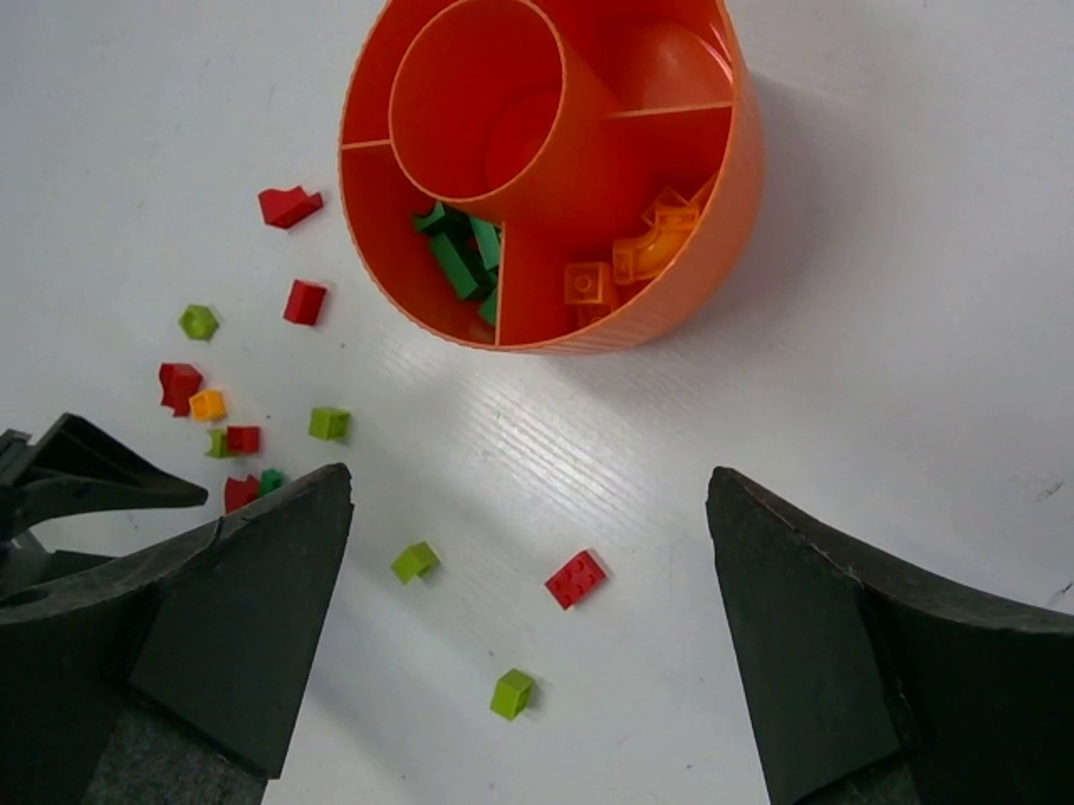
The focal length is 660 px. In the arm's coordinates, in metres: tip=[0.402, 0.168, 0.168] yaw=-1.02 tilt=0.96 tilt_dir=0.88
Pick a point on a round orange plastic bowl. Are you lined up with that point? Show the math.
Round orange plastic bowl: pixel (467, 135)
Spot straight below the gripper: (691, 445)
Error right in the image ≈ -0.064 m
Error up in the image ≈ 0.118 m
Image right, in the arm's axes = (cos(yaw), sin(yaw)) = (cos(-1.02), sin(-1.02)) = (0.523, -0.852)
Image up, in the arm's axes = (-sin(yaw), cos(yaw)) = (0.852, 0.523)
Move = error right × image right + error up × image up = -0.064 × (0.523, -0.852) + 0.118 × (0.852, 0.523) = (0.067, 0.116) m
Goal = tip + move = (0.402, 0.168) + (0.067, 0.116) = (0.469, 0.284) m
Length of the move = √(0.067² + 0.116²) = 0.134 m
Lined up (within 0.02 m)? 0.134 ≥ 0.02, so no
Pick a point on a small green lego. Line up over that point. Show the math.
Small green lego: pixel (512, 688)
Spot straight below the gripper: (691, 445)
Error right in the image ≈ -0.083 m
Error up in the image ≈ -0.117 m
Image right, in the arm's axes = (cos(yaw), sin(yaw)) = (cos(-1.02), sin(-1.02)) = (0.523, -0.852)
Image up, in the arm's axes = (-sin(yaw), cos(yaw)) = (0.852, 0.523)
Move = error right × image right + error up × image up = -0.083 × (0.523, -0.852) + (-0.117) × (0.852, 0.523) = (-0.143, 0.010) m
Goal = tip + move = (0.402, 0.168) + (-0.143, 0.010) = (0.259, 0.178) m
Length of the move = √((-0.143)² + 0.010²) = 0.143 m
Lined up to begin with (within 0.02 m)? 0.143 ≥ 0.02, so no
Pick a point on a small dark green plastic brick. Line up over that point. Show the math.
Small dark green plastic brick: pixel (198, 322)
Spot straight below the gripper: (691, 445)
Error right in the image ≈ -0.305 m
Error up in the image ≈ 0.070 m
Image right, in the arm's axes = (cos(yaw), sin(yaw)) = (cos(-1.02), sin(-1.02)) = (0.523, -0.852)
Image up, in the arm's axes = (-sin(yaw), cos(yaw)) = (0.852, 0.523)
Move = error right × image right + error up × image up = -0.305 × (0.523, -0.852) + 0.070 × (0.852, 0.523) = (-0.100, 0.296) m
Goal = tip + move = (0.402, 0.168) + (-0.100, 0.296) = (0.302, 0.464) m
Length of the move = √((-0.100)² + 0.296²) = 0.312 m
Lined up to begin with (within 0.02 m)? 0.312 ≥ 0.02, so no
